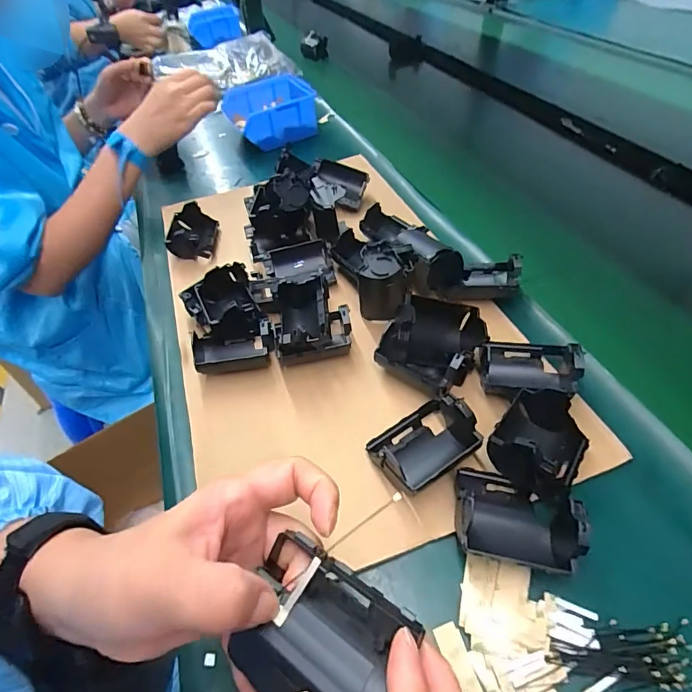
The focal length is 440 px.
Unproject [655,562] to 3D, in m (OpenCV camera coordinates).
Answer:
(0.187, 0.130, 0.290)

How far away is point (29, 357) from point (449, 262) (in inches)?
27.89

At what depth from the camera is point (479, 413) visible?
364mm

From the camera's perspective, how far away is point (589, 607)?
27.3 centimetres

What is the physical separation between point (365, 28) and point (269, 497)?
1376 mm

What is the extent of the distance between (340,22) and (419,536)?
4.629 feet

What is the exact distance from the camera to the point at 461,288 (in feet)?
1.369

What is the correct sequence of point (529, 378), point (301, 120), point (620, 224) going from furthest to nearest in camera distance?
point (301, 120), point (620, 224), point (529, 378)

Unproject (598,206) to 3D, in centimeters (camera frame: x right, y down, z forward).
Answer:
(31.3, -17.8, 55.8)

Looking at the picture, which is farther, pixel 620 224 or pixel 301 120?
pixel 301 120

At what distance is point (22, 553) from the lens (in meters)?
0.199

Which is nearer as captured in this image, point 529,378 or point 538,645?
point 538,645

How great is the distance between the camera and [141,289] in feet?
2.498

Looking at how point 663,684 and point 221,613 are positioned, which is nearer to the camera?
point 221,613

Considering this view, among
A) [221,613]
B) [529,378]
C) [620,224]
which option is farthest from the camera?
[620,224]

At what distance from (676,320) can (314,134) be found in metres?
0.563

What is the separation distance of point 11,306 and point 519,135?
2.825ft

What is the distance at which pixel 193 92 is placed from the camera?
54.6 cm

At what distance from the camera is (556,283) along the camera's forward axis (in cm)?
51.5

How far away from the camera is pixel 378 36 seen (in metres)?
1.201

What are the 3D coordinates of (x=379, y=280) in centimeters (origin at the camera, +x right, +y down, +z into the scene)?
(2.8, -5.9, 38.2)

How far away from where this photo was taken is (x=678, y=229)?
1.661 feet

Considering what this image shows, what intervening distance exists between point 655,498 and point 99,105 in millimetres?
923
